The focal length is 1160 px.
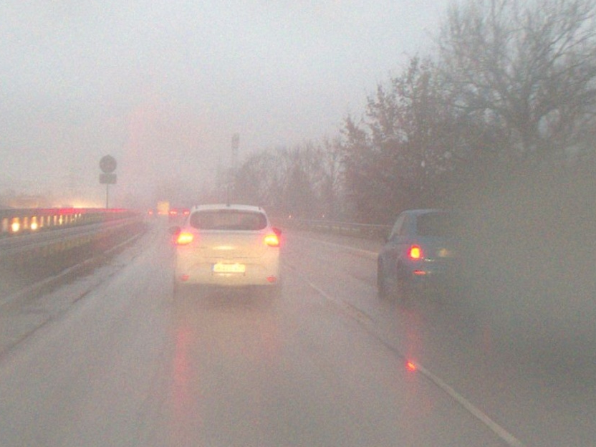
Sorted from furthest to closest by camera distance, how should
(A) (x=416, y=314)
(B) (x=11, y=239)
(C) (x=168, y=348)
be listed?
1. (B) (x=11, y=239)
2. (A) (x=416, y=314)
3. (C) (x=168, y=348)

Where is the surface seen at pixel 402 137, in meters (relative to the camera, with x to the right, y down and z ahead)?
(1.63, -1.29, 18.24)

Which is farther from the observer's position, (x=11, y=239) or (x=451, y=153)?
(x=11, y=239)

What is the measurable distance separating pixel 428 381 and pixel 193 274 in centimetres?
402

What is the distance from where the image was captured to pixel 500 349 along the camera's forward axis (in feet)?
59.1

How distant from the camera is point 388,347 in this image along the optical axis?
1800 cm

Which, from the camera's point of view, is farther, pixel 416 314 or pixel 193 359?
pixel 416 314

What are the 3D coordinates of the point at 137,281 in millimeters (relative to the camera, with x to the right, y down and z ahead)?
(-2356, 813, 16860)

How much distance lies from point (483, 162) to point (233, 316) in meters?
4.57

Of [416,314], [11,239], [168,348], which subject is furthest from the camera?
[11,239]

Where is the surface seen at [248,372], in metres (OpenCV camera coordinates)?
(-0.73, 2.08, 17.04)

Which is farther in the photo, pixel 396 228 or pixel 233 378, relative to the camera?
pixel 396 228

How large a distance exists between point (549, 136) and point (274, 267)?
4656mm

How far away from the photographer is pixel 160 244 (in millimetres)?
17025

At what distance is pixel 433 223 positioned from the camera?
18.1 m

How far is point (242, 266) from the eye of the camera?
17.0 meters

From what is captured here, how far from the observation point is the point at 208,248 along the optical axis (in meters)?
17.0

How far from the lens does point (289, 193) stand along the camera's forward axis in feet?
56.3

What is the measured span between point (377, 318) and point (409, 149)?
2565 millimetres

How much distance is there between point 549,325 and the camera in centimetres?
1811

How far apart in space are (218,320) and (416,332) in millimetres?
3188

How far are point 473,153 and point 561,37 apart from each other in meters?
30.2

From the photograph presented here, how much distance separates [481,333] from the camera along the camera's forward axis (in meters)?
18.2
